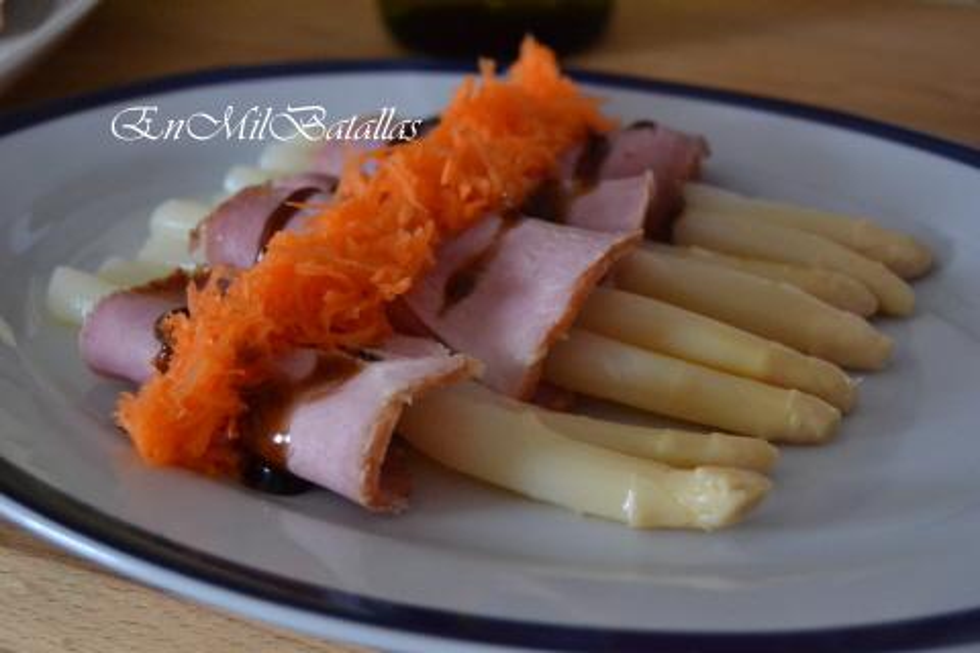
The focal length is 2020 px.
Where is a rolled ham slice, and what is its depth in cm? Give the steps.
Location: (513, 292)
Endpoints: (437, 335), (638, 233)
Size in pixels = sqrt((638 - 437)^2 + (335 - 233)^2) = 225 px
Actual size: about 5.0 cm
Depth = focal length * actual size / size in pixels = 2020 * 5.0 / 225 = 44.9 cm
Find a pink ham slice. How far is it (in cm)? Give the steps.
Location: (313, 411)
Endpoints: (84, 325), (395, 423)
Size in pixels = sqrt((395 - 84)^2 + (423 - 325)^2) = 326 px
Actual size: about 6.6 cm
Depth = focal length * actual size / size in pixels = 2020 * 6.6 / 326 = 40.9 cm
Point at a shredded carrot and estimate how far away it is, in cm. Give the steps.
Location: (354, 256)
Endpoints: (133, 439), (566, 80)
Size in pixels = sqrt((566 - 133)^2 + (439 - 80)^2) = 562 px
Actual size: about 12.3 cm
Depth = focal length * actual size / size in pixels = 2020 * 12.3 / 562 = 44.2 cm
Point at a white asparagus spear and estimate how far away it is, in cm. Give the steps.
Location: (521, 415)
Endpoints: (50, 292), (766, 488)
Size in pixels = sqrt((766 - 50)^2 + (488 - 292)^2) = 742 px
Actual size: about 15.8 cm
Depth = focal length * actual size / size in pixels = 2020 * 15.8 / 742 = 43.0 cm
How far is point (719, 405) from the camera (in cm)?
44.5
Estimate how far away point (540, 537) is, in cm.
41.1
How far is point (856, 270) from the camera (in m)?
0.50
